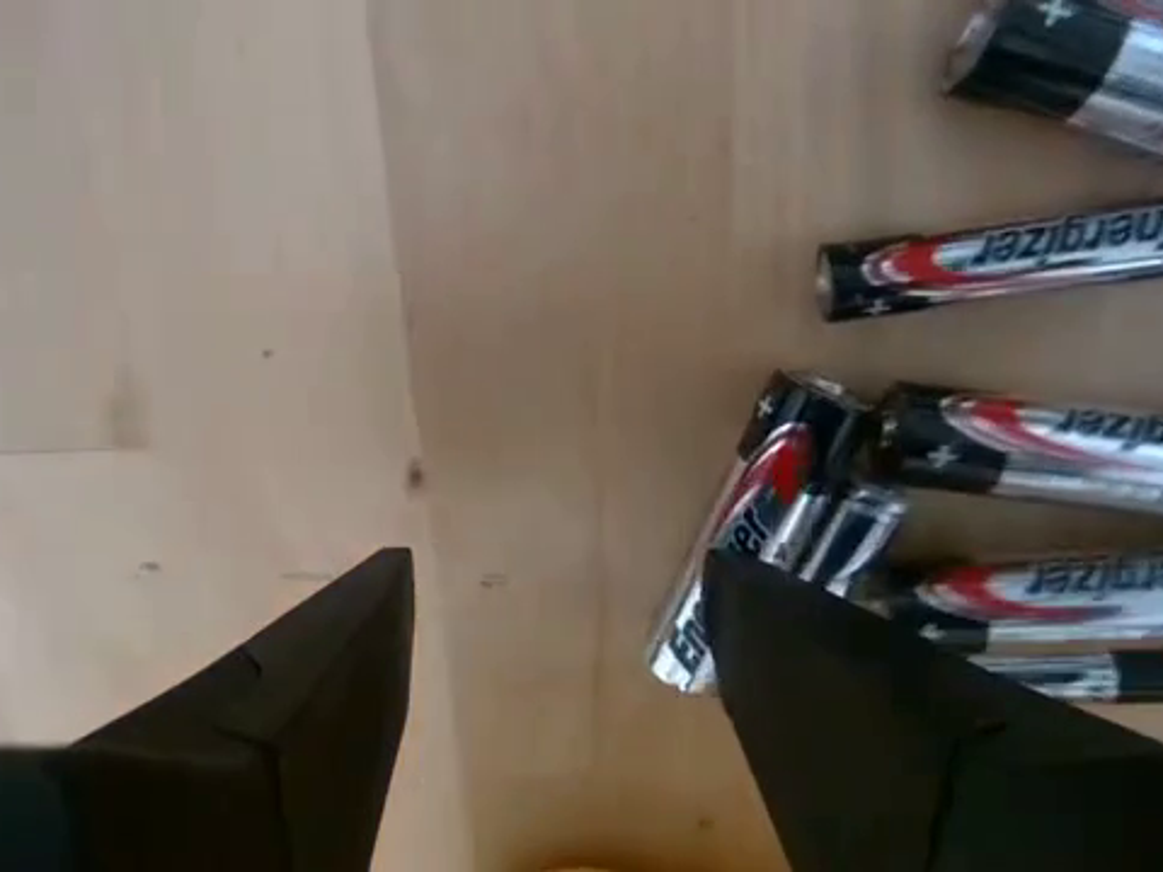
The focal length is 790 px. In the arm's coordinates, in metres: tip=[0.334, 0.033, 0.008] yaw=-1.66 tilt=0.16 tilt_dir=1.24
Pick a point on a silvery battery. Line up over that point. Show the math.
Silvery battery: at (757, 519)
Spot straight below the gripper: (587, 538)
Error right in the picture ≈ 0.024 m
Error up in the picture ≈ 0.007 m
Picture right, in the arm's axes = (cos(yaw), sin(yaw)) = (cos(-1.66), sin(-1.66)) = (-0.089, -0.996)
Picture up, in the arm's axes = (-sin(yaw), cos(yaw)) = (0.996, -0.089)
Move = error right × picture right + error up × picture up = 0.024 × (-0.089, -0.996) + 0.007 × (0.996, -0.089) = (0.005, -0.025) m
Target = tip + move = (0.334, 0.033) + (0.005, -0.025) = (0.339, 0.008) m
Length of the move = √(0.005² + (-0.025)²) = 0.025 m
Already lined up (within 0.02 m)? 0.025 ≥ 0.02, so no
